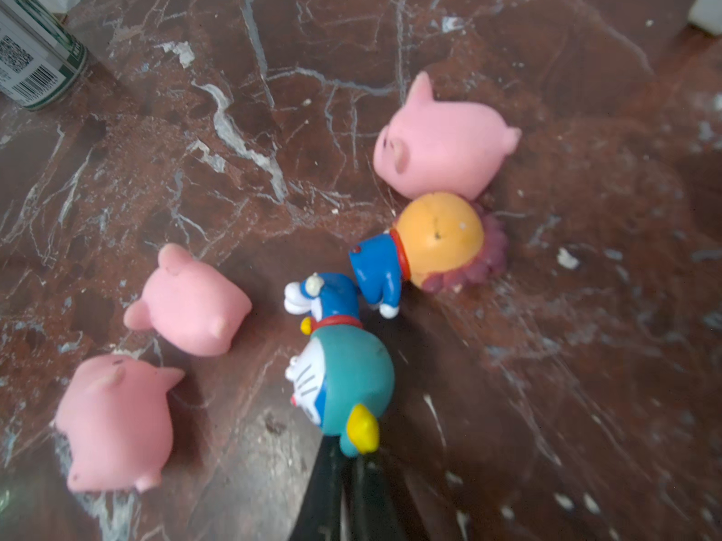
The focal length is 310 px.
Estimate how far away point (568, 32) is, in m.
0.131
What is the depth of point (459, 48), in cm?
14.6
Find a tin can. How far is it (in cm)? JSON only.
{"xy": [0, 33], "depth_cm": 22.3}
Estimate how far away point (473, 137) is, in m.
0.101
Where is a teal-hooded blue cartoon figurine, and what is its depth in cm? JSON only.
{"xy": [340, 373], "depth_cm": 7.9}
